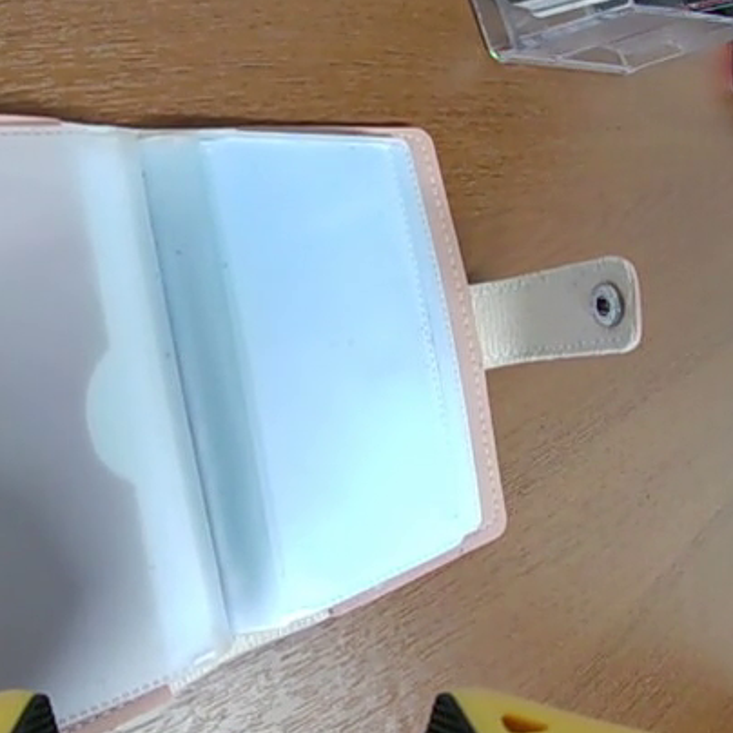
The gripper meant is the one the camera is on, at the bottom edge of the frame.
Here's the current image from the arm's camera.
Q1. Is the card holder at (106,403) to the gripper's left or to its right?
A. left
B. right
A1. A

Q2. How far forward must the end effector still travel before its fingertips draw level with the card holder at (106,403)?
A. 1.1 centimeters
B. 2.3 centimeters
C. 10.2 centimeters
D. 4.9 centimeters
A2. D

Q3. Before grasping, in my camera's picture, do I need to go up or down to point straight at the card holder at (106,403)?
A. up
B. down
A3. A

